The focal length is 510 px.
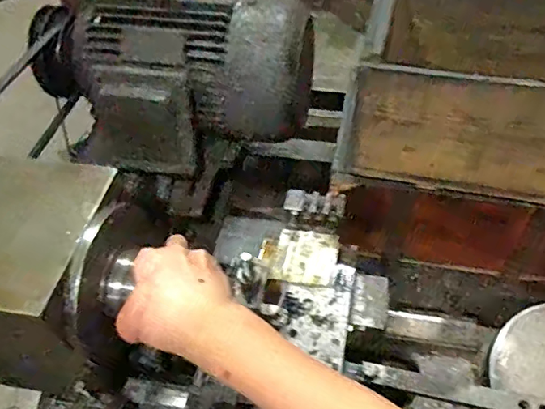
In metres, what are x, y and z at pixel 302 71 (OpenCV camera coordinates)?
(0.043, -0.181, 0.717)

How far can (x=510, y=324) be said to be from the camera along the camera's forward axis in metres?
0.51

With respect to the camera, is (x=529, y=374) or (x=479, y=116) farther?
(x=479, y=116)

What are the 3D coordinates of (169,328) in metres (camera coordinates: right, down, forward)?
(-0.072, 0.089, 0.358)

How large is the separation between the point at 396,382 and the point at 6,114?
1.902 feet

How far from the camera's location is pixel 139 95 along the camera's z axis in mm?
636

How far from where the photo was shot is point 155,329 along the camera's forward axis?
36.0 cm

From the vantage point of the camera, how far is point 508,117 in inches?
20.36

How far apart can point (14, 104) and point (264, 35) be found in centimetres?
34.0

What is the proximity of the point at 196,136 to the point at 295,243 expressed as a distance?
0.21 m

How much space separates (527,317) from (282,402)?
13.45 inches

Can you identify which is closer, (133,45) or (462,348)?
(462,348)

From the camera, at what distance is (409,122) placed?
1.823ft

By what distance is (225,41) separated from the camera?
0.66 meters

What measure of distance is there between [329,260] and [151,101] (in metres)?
0.29

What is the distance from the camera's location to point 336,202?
23.19 inches

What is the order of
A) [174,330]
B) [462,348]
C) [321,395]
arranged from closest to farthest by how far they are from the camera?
[321,395] → [174,330] → [462,348]

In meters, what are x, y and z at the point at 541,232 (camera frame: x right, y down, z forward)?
(0.374, 0.039, 0.684)

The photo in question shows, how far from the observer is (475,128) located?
539 mm

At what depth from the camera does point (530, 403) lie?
44.4 cm

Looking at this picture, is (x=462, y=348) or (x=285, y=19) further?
(x=285, y=19)

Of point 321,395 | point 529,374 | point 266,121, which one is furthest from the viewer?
point 266,121

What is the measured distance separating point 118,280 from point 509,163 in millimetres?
427
